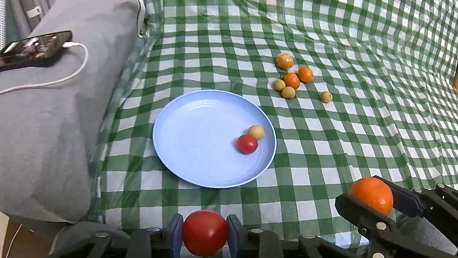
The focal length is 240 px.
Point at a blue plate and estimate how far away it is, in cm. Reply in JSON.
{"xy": [194, 128], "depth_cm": 39.3}
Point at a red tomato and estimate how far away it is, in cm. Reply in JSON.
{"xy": [205, 232], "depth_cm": 12.8}
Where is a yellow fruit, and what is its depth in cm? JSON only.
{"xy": [256, 132], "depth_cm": 38.0}
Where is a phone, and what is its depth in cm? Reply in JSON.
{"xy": [31, 50], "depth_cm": 25.1}
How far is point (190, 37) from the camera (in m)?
0.56
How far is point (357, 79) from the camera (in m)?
0.51
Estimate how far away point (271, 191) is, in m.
0.35
